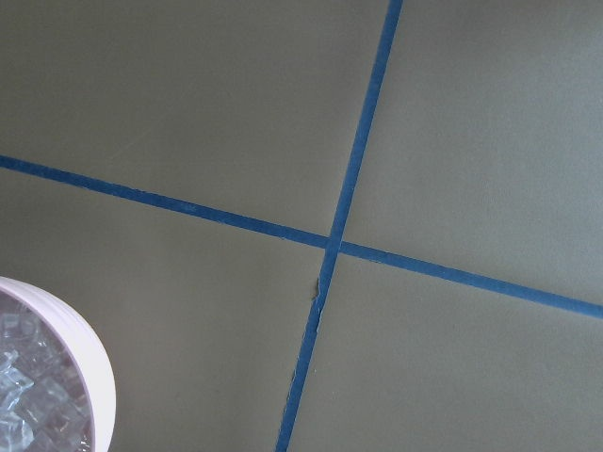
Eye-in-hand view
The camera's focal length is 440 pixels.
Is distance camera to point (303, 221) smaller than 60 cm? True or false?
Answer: True.
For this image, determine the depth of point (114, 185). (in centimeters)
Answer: It's about 35.9 cm away.
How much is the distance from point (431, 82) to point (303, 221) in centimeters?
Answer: I'd say 15.2 cm.
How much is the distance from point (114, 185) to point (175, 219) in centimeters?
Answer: I'd say 5.8 cm.
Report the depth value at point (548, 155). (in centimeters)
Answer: Its depth is about 34.7 cm.
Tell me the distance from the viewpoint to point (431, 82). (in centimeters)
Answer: 35.0 cm or so.
